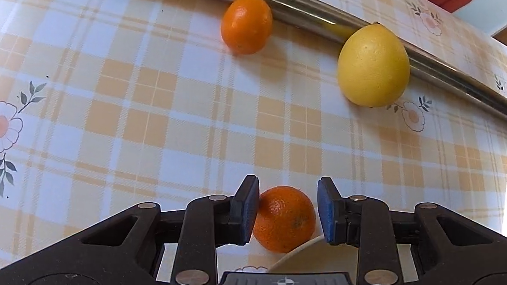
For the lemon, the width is 5.3 cm.
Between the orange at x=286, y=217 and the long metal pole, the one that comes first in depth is the orange.
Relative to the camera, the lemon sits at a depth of 21.5 cm.
